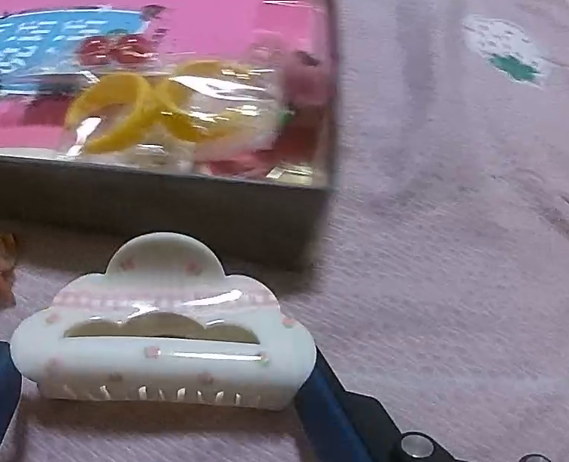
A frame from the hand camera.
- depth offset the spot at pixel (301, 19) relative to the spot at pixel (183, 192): 130 mm
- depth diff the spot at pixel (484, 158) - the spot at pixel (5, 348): 96 mm
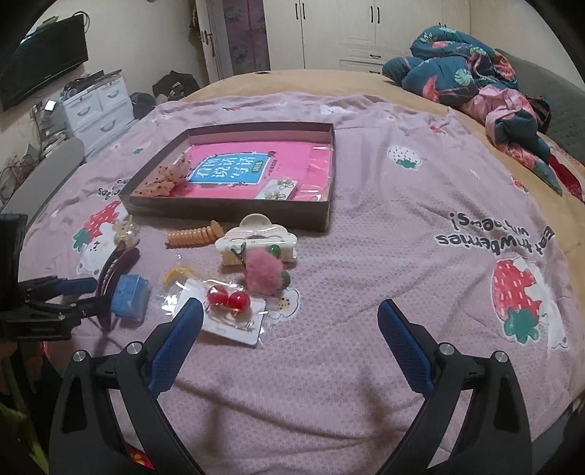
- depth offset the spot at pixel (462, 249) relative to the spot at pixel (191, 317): 105 mm
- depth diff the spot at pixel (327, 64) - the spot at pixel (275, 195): 1649 mm
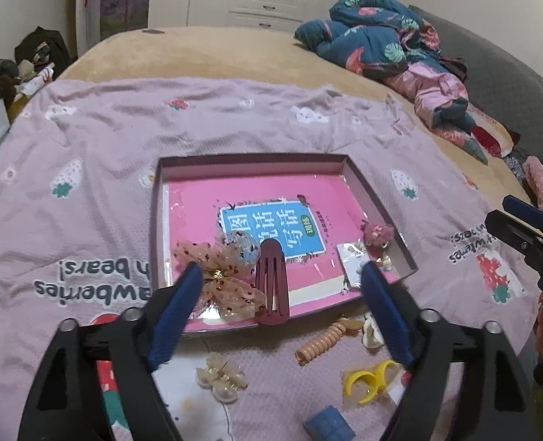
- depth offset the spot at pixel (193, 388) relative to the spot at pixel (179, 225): -107 mm
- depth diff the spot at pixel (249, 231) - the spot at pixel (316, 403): 112 mm
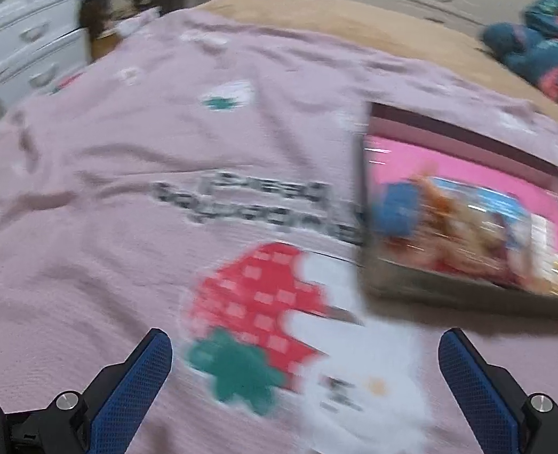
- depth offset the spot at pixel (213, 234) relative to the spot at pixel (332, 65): -228 mm
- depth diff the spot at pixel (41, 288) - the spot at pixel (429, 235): -51 mm
